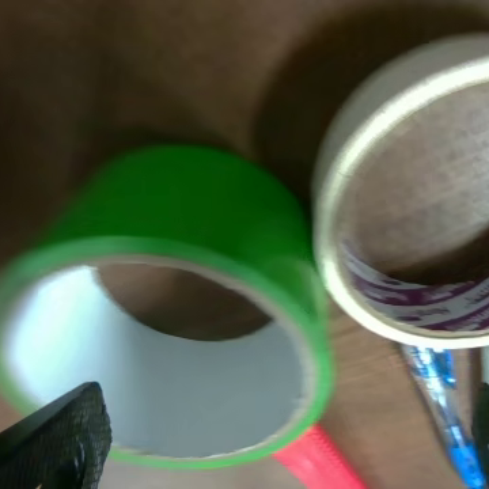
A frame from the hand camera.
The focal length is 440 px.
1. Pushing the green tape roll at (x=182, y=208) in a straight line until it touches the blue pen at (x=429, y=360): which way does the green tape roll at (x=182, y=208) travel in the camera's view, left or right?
right
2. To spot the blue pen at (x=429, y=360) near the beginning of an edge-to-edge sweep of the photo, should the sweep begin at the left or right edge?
right
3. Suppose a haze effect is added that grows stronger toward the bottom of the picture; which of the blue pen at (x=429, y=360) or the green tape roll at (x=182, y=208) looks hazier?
the blue pen
